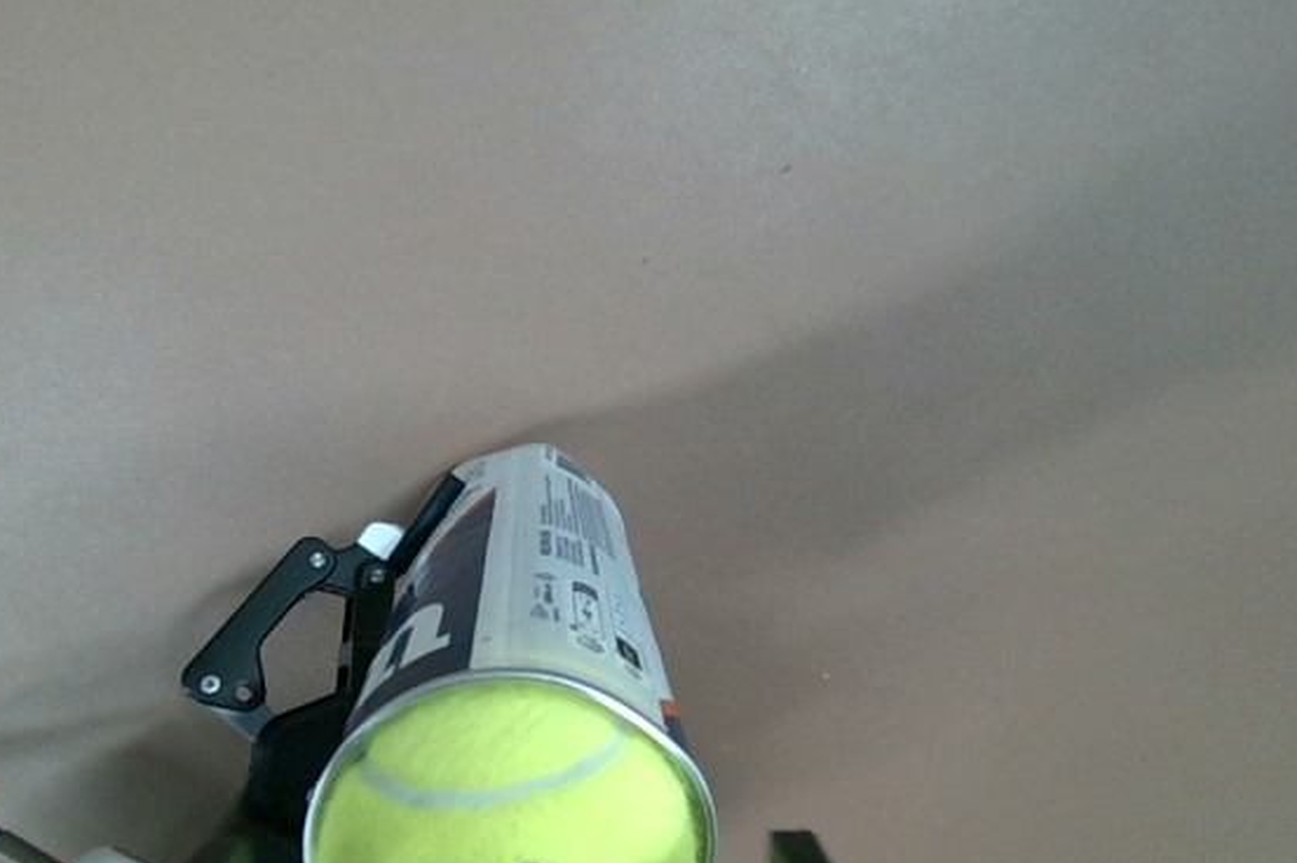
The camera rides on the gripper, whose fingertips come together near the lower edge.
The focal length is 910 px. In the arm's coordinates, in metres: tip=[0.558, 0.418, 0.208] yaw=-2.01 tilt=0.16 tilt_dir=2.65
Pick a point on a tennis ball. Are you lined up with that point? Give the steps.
Tennis ball: pixel (507, 840)
Spot straight below the gripper: (513, 852)
Offset right in the picture ≈ 0.001 m
Offset up in the picture ≈ 0.015 m
Picture right, in the arm's axes = (cos(yaw), sin(yaw)) = (cos(-2.01), sin(-2.01)) = (-0.425, -0.905)
Picture up, in the arm's axes = (-sin(yaw), cos(yaw)) = (0.905, -0.425)
Move = offset right × picture right + offset up × picture up = 0.001 × (-0.425, -0.905) + 0.015 × (0.905, -0.425) = (0.013, -0.007) m
Target = tip + move = (0.558, 0.418) + (0.013, -0.007) = (0.571, 0.411) m
Length of the move = √(0.013² + (-0.007)²) = 0.015 m
Lined up (within 0.02 m)? 0.015 < 0.02, so yes
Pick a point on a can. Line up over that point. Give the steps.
Can: pixel (524, 587)
Spot straight below the gripper: (513, 852)
Offset right in the picture ≈ 0.001 m
Offset up in the picture ≈ 0.036 m
Picture right, in the arm's axes = (cos(yaw), sin(yaw)) = (cos(-2.01), sin(-2.01)) = (-0.425, -0.905)
Picture up, in the arm's axes = (-sin(yaw), cos(yaw)) = (0.905, -0.425)
Move = offset right × picture right + offset up × picture up = 0.001 × (-0.425, -0.905) + 0.036 × (0.905, -0.425) = (0.032, -0.016) m
Target = tip + move = (0.558, 0.418) + (0.032, -0.016) = (0.590, 0.402) m
Length of the move = √(0.032² + (-0.016)²) = 0.036 m
Already lined up (within 0.02 m)? 0.036 ≥ 0.02, so no
